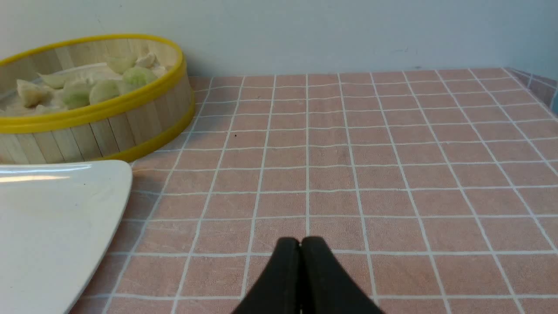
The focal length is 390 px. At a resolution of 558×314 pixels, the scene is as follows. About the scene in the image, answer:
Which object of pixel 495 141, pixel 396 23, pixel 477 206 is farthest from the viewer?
pixel 396 23

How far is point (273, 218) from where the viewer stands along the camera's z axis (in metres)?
0.347

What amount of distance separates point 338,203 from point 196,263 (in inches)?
5.27

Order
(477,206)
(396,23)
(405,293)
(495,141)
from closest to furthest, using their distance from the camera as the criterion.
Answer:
(405,293), (477,206), (495,141), (396,23)

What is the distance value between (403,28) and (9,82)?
54.1 cm

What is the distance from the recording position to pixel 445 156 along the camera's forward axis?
0.410 meters

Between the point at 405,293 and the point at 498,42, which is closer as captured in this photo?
the point at 405,293

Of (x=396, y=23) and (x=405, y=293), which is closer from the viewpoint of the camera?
(x=405, y=293)

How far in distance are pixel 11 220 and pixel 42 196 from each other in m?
0.034

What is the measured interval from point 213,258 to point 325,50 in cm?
37.9

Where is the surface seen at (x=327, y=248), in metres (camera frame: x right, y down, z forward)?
(0.011, 0.023, 0.107)

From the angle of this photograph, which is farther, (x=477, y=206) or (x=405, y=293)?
(x=477, y=206)

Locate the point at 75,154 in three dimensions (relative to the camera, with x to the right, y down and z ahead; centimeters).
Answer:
(-21.8, -1.0, 40.8)

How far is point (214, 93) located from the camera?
0.571 metres

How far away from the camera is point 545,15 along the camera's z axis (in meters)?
0.537

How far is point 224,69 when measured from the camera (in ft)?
1.999

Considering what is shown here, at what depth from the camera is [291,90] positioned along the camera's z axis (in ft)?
1.855

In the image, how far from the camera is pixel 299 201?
36.5cm

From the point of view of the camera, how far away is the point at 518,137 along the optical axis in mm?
432

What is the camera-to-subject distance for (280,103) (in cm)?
53.3

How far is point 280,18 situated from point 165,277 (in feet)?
1.299

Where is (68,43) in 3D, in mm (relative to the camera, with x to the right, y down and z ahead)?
(-313, -172, 568)

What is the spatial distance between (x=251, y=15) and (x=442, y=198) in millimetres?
365
